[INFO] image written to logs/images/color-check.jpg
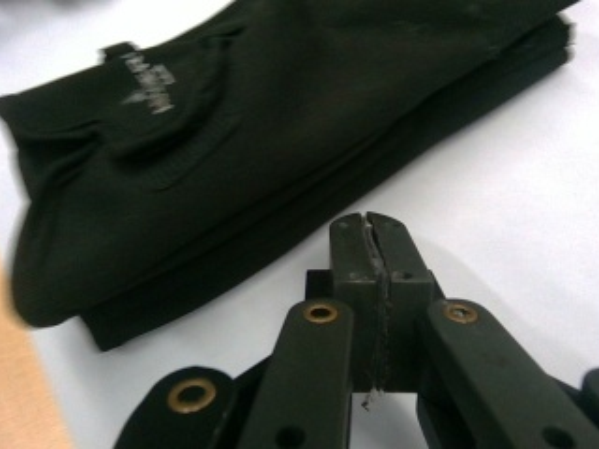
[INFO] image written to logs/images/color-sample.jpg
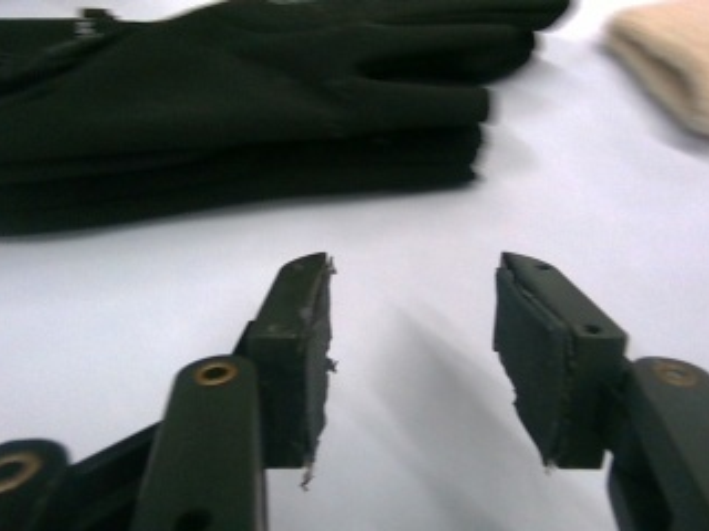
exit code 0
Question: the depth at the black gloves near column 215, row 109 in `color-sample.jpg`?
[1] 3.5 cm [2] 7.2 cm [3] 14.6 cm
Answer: 3

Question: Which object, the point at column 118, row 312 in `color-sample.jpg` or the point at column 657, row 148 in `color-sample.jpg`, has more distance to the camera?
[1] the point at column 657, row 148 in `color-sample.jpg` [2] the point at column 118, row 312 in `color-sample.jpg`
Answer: 1

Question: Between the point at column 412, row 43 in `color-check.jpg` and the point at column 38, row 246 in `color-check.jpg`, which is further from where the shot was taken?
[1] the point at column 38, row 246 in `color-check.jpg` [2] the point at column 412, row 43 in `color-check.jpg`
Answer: 2

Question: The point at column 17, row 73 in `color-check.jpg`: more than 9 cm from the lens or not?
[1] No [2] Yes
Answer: 2

